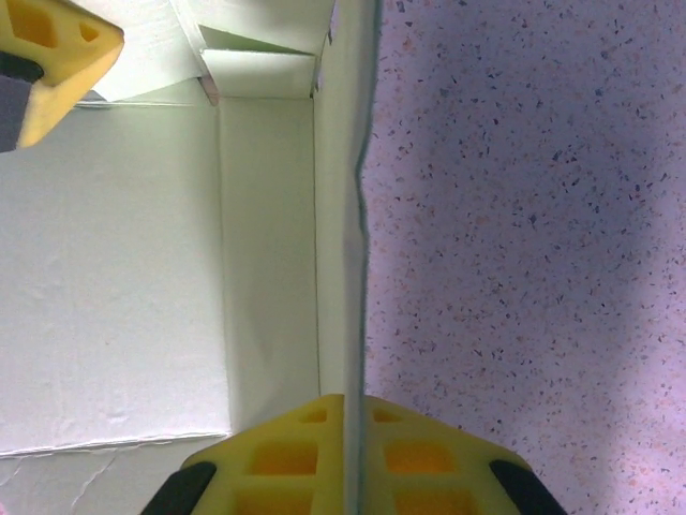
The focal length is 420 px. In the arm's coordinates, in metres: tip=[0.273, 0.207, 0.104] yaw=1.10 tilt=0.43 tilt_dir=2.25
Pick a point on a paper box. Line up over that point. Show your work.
Paper box: pixel (129, 268)
Where the gripper would land: (311, 329)
Gap right in the picture ~ -0.074 m
Gap up in the picture ~ 0.029 m
Picture right, in the arm's axes = (cos(yaw), sin(yaw)) = (cos(1.10), sin(1.10)) = (0.454, 0.891)
Picture up, in the arm's axes = (-sin(yaw), cos(yaw)) = (-0.891, 0.454)
Move = gap right * picture right + gap up * picture up = -0.074 * (0.454, 0.891) + 0.029 * (-0.891, 0.454) = (-0.059, -0.053) m
Target = tip + move = (0.273, 0.207) + (-0.059, -0.053) = (0.214, 0.154) m
Length of the move = sqrt((-0.059)**2 + (-0.053)**2) = 0.079 m
Already lined up (within 0.02 m)? 0.079 >= 0.02, so no
